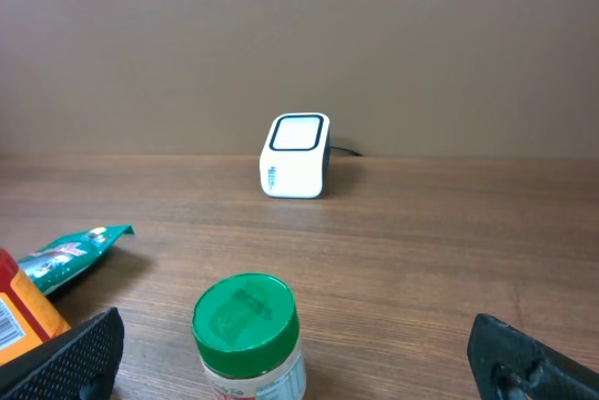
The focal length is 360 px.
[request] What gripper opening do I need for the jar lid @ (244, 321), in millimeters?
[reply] 61 millimetres
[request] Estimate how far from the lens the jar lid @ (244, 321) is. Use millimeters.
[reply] 215 millimetres
